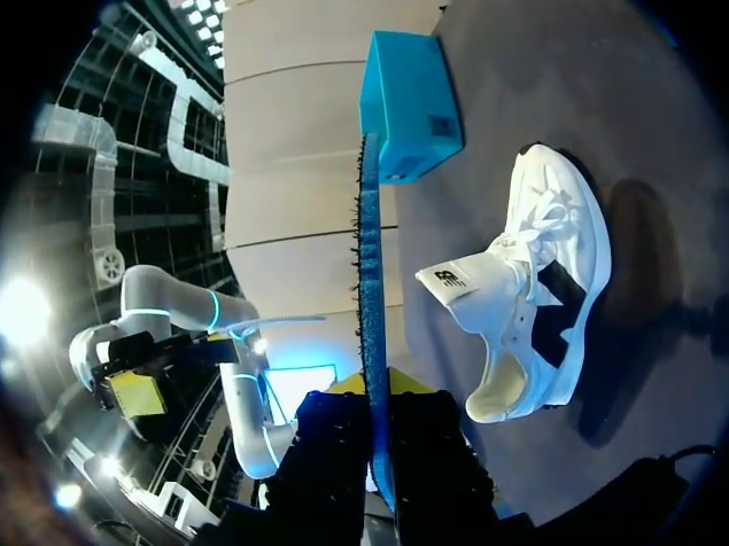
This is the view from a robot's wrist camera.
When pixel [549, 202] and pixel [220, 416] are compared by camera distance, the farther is pixel [220, 416].
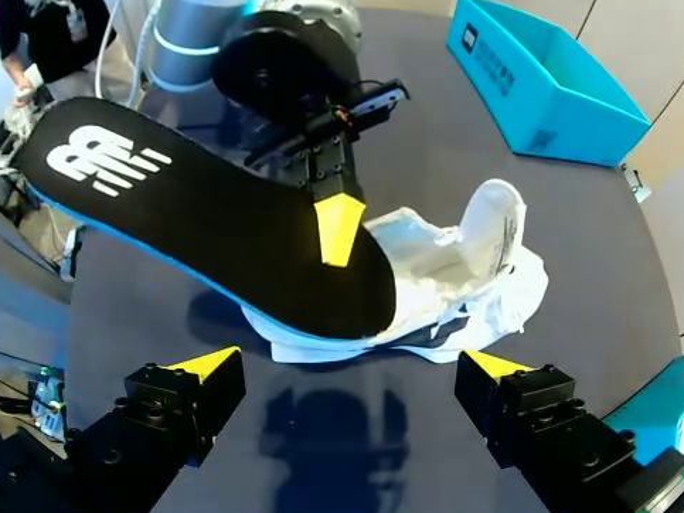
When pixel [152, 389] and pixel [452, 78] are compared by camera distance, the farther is pixel [452, 78].
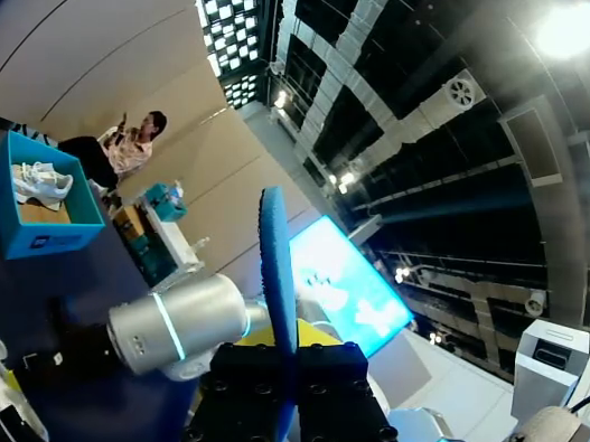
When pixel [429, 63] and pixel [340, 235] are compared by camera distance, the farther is pixel [429, 63].
